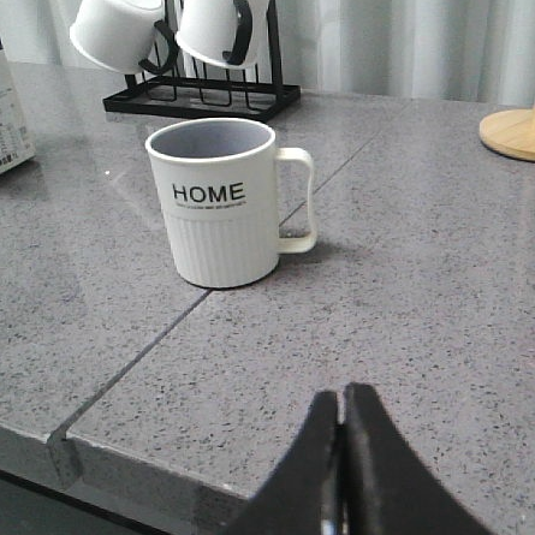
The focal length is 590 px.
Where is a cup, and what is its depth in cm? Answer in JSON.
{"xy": [214, 165], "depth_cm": 35.6}
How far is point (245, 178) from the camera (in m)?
0.368
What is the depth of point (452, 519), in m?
0.070
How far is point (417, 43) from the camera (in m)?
0.759
